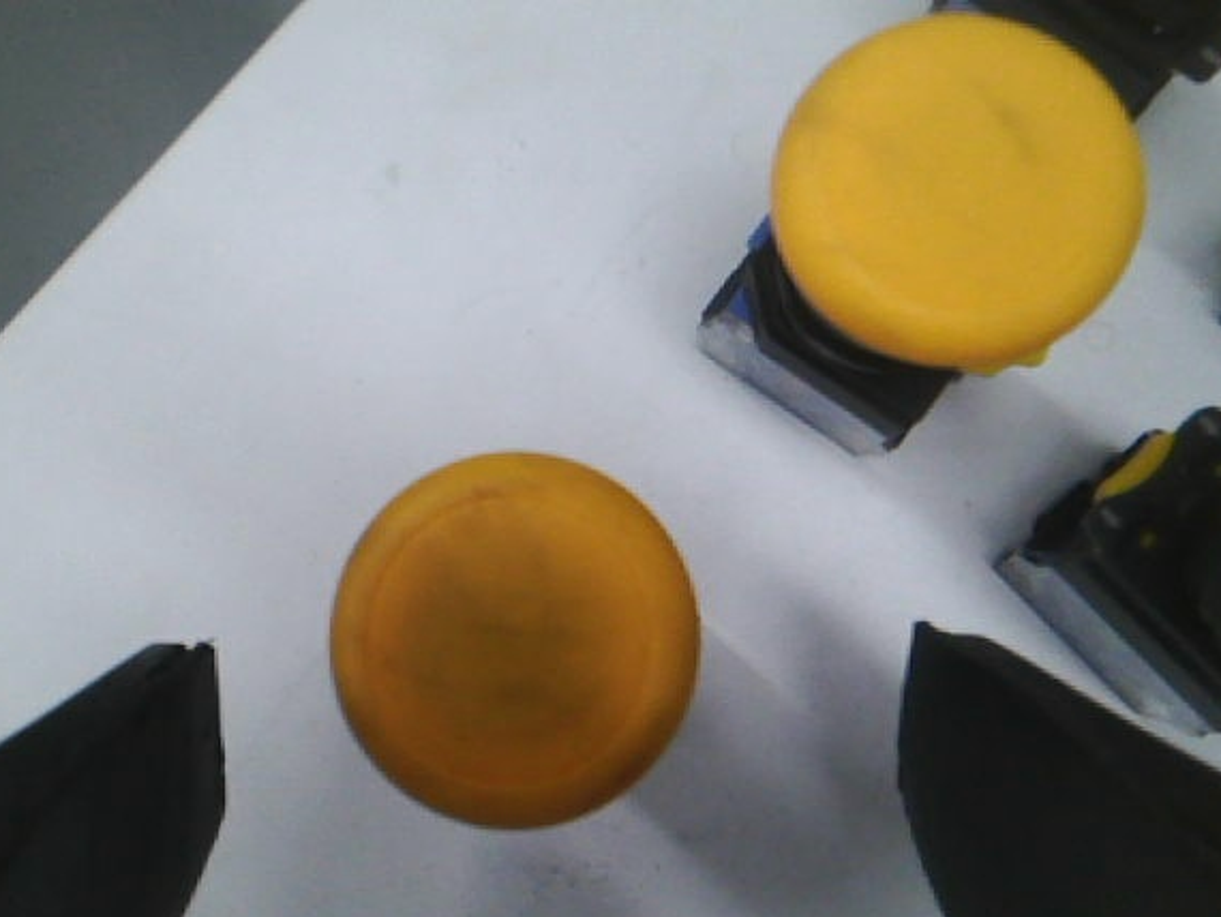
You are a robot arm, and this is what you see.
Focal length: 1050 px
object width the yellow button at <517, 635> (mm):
38
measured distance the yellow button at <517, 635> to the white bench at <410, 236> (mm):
105
